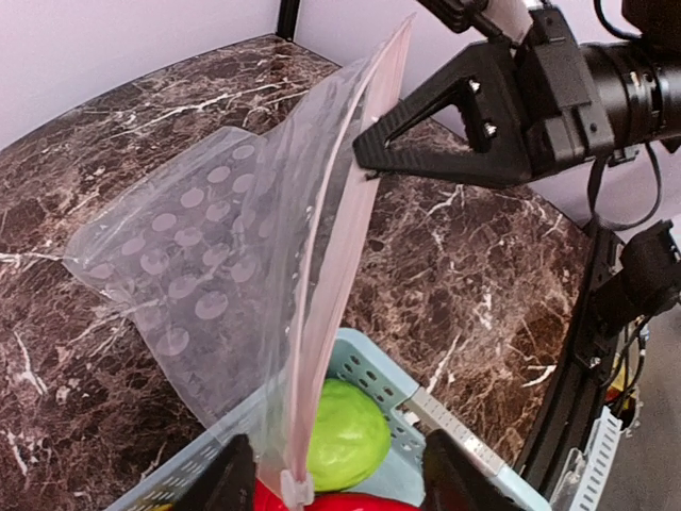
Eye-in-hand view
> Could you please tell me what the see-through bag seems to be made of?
Thin clear plastic
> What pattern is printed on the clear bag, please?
Pale round dots
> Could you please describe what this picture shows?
A black robotic gripper holds the edge of a clear plastic bag over a brown marbled surface, beside a pale basket containing green and red objects.
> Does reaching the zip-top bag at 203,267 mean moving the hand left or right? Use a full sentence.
With the gripper as reference, the zip-top bag at 203,267 sits to the left.
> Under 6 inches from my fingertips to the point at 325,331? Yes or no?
yes
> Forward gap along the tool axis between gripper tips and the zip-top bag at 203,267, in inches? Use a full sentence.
The gripper's remaining advance to be level with the zip-top bag at 203,267 is 8.9 inches.
